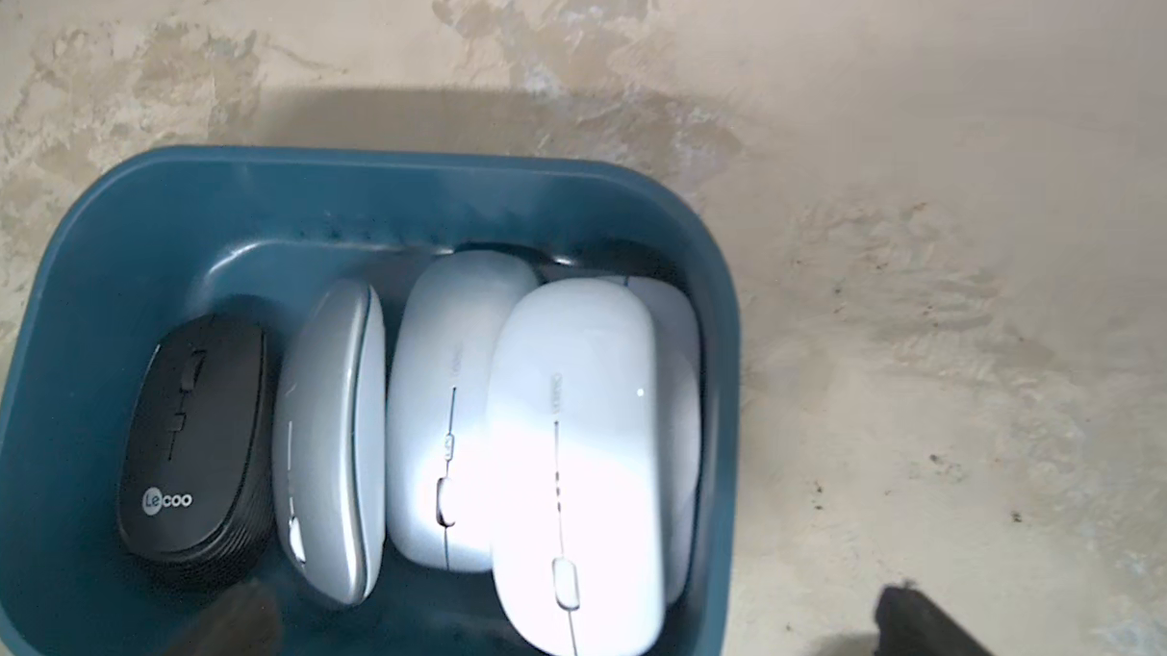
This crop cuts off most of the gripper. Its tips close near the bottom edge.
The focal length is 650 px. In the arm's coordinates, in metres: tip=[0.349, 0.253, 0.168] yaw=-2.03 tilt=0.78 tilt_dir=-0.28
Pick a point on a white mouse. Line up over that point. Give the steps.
White mouse: pixel (465, 293)
Spot straight below the gripper: (636, 557)
Offset right in the image ≈ -0.065 m
Offset up in the image ≈ 0.083 m
Image right, in the arm's axes = (cos(yaw), sin(yaw)) = (cos(-2.03), sin(-2.03)) = (-0.443, -0.896)
Image up, in the arm's axes = (-sin(yaw), cos(yaw)) = (0.896, -0.443)
Move = offset right × image right + offset up × image up = -0.065 × (-0.443, -0.896) + 0.083 × (0.896, -0.443) = (0.103, 0.021) m
Goal = tip + move = (0.349, 0.253) + (0.103, 0.021) = (0.452, 0.274) m
Length of the move = √(0.103² + 0.021²) = 0.105 m
Already lined up (within 0.02 m)? 0.105 ≥ 0.02, so no
